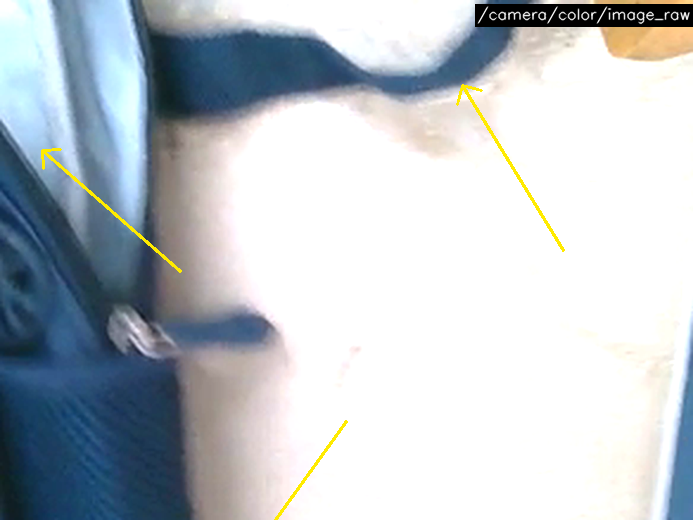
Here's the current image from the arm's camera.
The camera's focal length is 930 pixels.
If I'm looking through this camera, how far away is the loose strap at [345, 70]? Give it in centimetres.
The camera is 23 centimetres from the loose strap at [345, 70].
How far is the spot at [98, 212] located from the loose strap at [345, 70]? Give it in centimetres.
~7 centimetres
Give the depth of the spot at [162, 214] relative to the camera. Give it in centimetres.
It's about 25 centimetres away.
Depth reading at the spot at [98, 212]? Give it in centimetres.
Close to 22 centimetres.
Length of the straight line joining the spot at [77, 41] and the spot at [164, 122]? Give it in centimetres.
I'd say 3 centimetres.
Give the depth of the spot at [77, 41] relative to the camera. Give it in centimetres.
It's 23 centimetres away.
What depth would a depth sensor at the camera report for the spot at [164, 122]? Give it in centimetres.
The camera is 24 centimetres from the spot at [164, 122].
